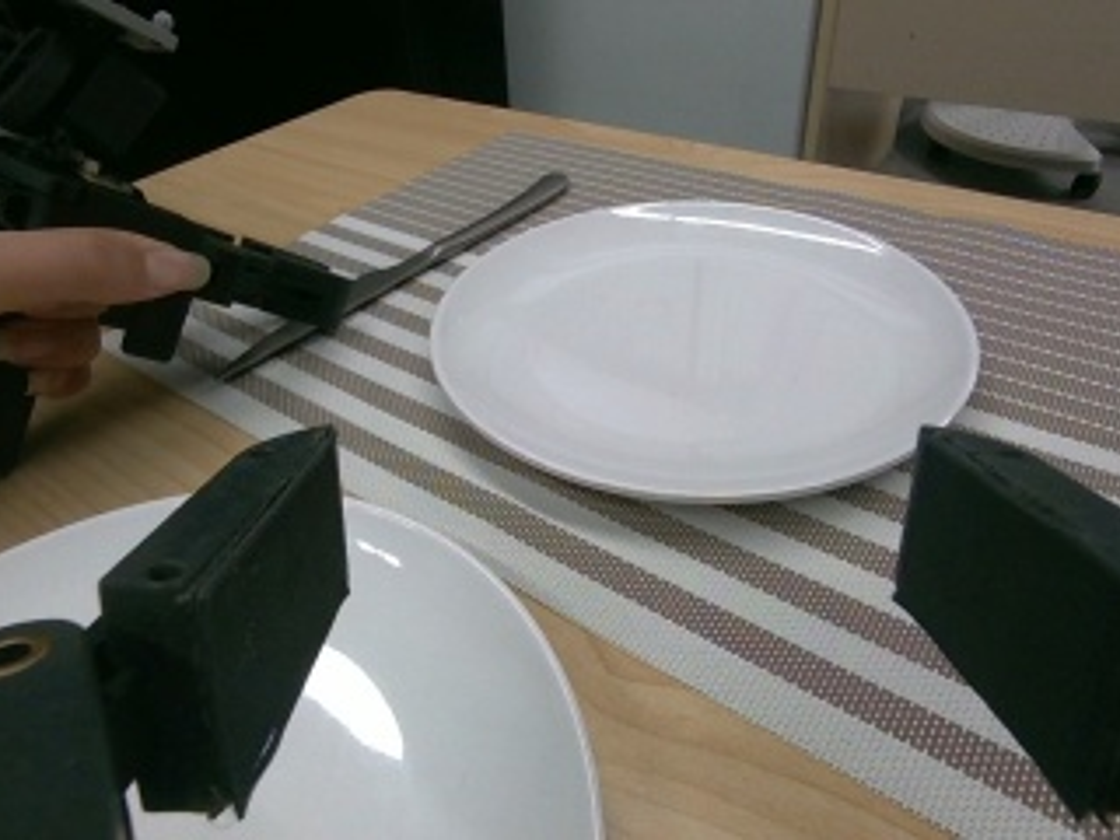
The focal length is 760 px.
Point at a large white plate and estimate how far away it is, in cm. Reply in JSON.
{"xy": [701, 351], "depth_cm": 29.8}
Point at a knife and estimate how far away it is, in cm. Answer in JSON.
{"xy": [376, 281], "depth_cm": 35.5}
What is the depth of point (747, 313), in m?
0.315
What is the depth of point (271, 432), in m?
0.283
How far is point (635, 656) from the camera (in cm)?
20.0
